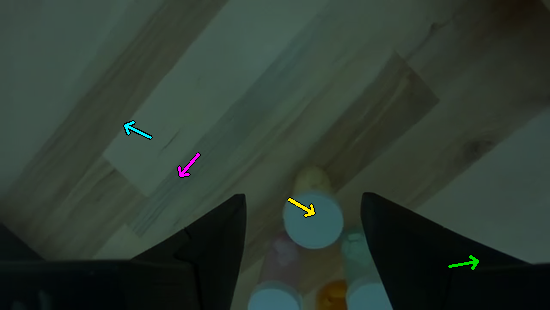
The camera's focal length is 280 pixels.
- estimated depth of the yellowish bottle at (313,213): 12.3 cm
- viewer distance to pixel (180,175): 19.2 cm
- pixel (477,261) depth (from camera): 5.7 cm
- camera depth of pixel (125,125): 18.8 cm
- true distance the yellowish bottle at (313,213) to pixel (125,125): 14.3 cm
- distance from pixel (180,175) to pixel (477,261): 17.3 cm
